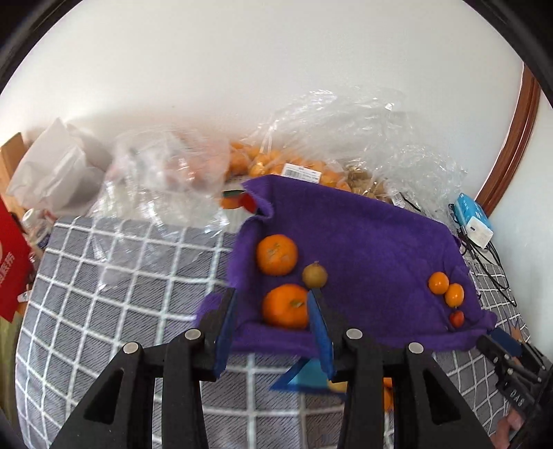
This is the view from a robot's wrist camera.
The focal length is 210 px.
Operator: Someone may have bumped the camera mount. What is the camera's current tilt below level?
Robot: 43°
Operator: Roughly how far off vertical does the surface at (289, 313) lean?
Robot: 67°
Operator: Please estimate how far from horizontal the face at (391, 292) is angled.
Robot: 2°
